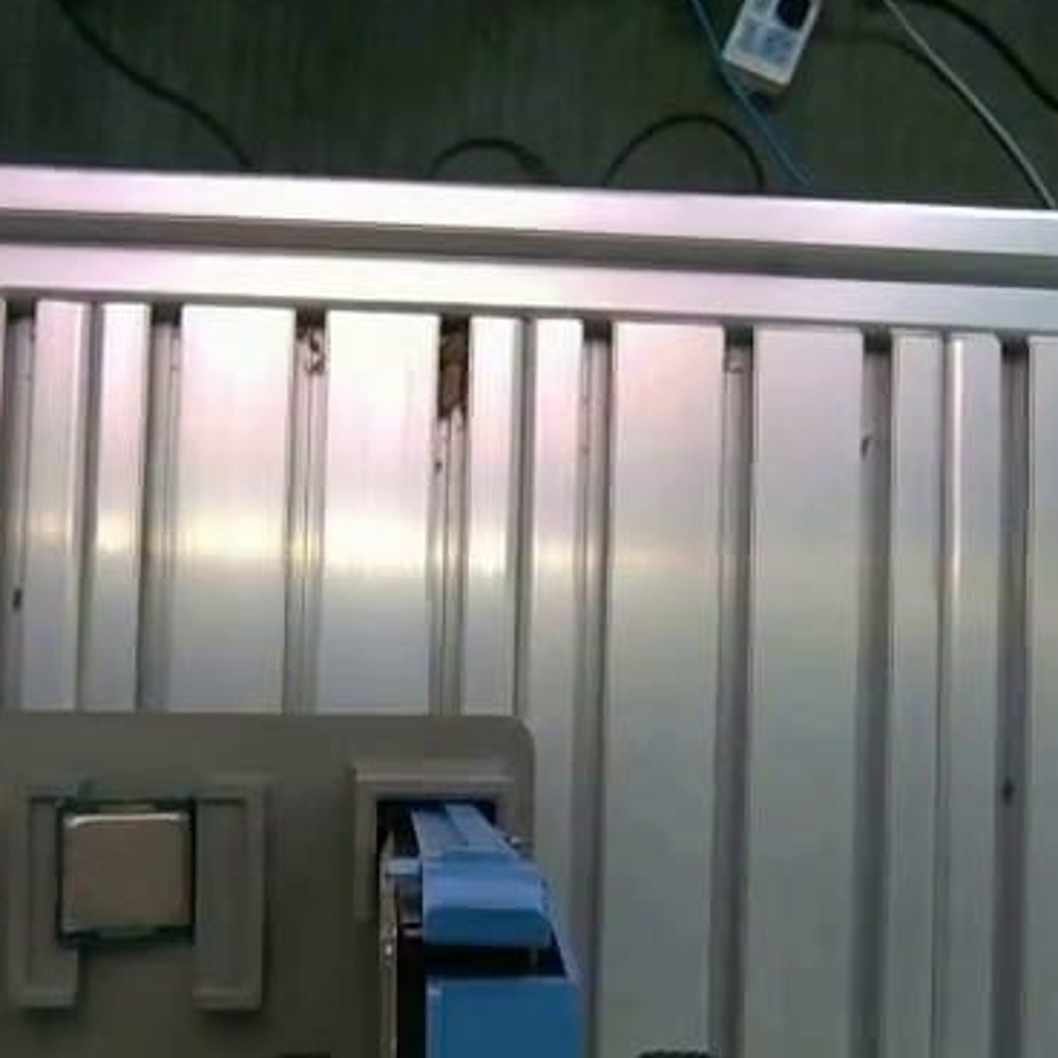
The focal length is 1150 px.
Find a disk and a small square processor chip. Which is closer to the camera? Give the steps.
Disk: pixel (495, 1030), depth ≈ 15.2 cm
Small square processor chip: pixel (127, 866), depth ≈ 29.2 cm
Depths: 15.2 < 29.2
Answer: disk
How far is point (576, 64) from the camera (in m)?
1.172
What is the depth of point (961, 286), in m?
0.322
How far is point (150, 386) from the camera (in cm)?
31.9
